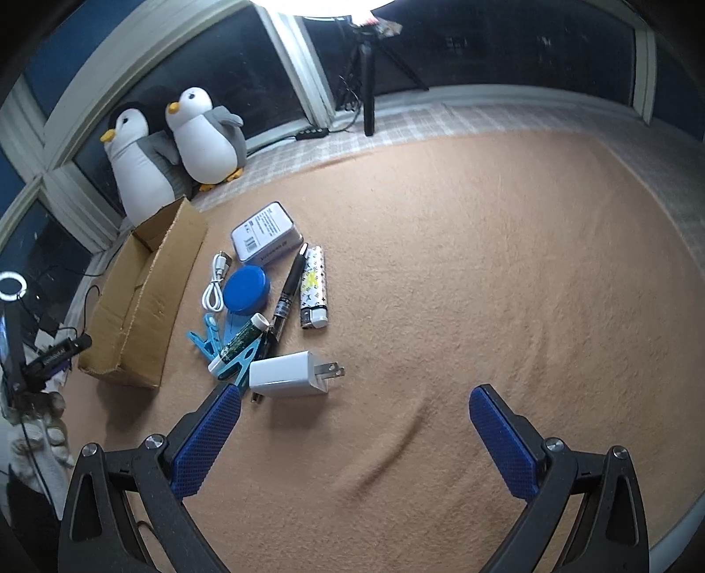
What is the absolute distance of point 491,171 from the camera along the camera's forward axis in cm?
26.4

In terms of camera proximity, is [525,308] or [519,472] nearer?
[519,472]

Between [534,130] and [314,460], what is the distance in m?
0.516

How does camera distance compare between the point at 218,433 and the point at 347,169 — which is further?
the point at 347,169

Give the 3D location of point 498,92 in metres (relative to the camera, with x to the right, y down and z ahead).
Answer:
(0.298, -0.443, 0.373)

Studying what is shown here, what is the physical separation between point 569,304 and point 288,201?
33.4 cm

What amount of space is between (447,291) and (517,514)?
0.581 ft

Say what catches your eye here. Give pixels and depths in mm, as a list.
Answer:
- half-buried clip (240,366): 221 mm

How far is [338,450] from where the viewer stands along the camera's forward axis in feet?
0.562

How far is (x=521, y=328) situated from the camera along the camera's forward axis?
0.175 metres

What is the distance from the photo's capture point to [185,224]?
1.010ft

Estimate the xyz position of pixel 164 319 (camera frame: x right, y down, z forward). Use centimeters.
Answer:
(-22.1, 1.5, 26.3)

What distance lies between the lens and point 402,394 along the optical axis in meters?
0.180

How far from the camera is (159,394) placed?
0.239 metres

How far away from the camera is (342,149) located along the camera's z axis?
0.375 meters

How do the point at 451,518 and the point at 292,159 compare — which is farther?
the point at 292,159

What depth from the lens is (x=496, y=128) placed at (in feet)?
1.040

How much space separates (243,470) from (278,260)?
0.206 metres
